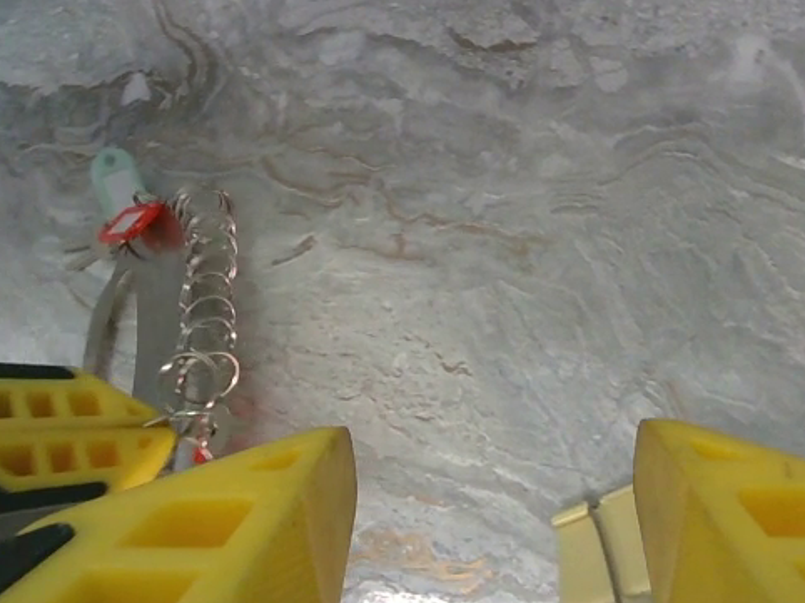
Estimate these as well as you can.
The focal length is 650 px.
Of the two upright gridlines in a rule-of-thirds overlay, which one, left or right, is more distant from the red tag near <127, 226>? Right
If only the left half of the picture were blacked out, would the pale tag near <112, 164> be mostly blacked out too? Yes
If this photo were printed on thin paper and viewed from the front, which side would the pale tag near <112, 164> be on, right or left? Left
